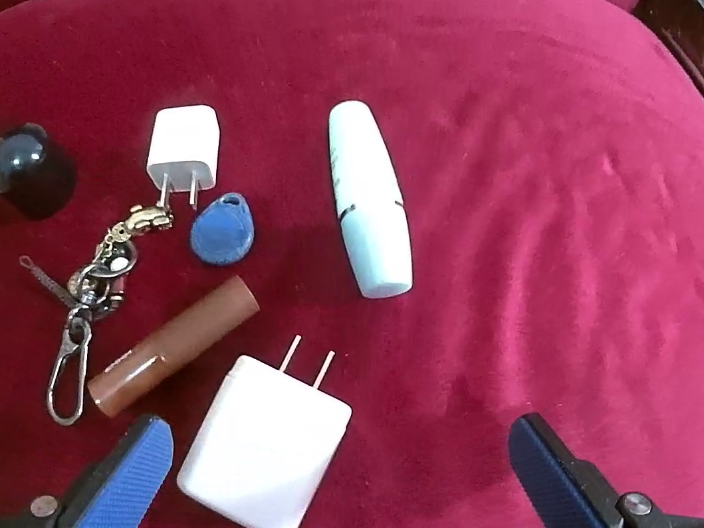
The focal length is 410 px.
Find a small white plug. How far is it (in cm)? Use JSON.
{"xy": [183, 146], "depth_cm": 14.9}
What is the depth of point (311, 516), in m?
0.133
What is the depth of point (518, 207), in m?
0.184
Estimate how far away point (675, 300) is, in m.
0.182
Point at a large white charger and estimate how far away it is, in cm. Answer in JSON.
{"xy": [264, 452], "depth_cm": 11.6}
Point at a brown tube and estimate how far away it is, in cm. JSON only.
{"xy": [174, 346], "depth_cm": 13.5}
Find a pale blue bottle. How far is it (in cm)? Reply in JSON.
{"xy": [370, 200], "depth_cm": 15.0}
